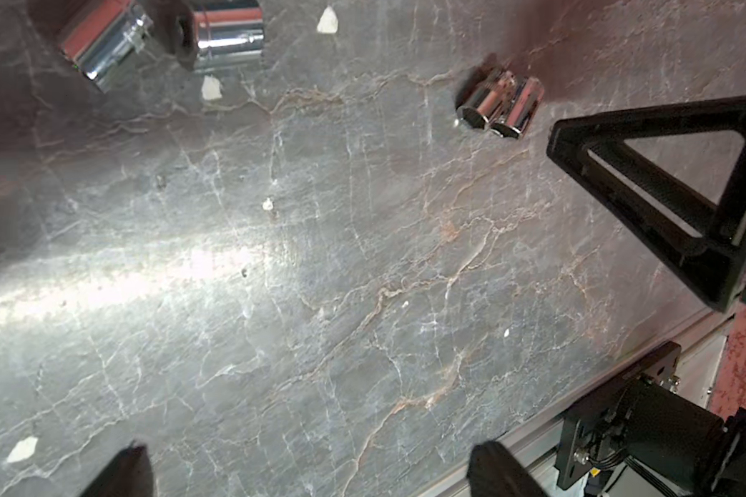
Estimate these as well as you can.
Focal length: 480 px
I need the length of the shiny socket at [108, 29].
2.1 cm
